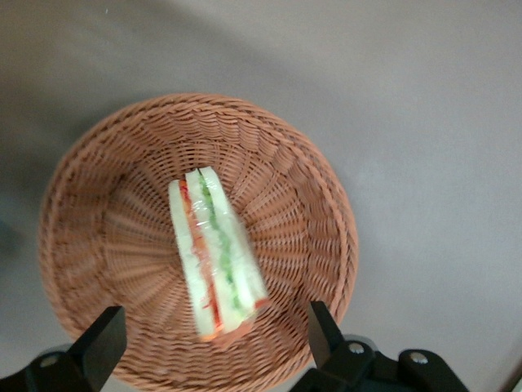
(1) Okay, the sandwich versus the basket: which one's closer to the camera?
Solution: sandwich
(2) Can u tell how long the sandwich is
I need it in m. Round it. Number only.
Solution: 0.15
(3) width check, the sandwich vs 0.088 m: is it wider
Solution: no
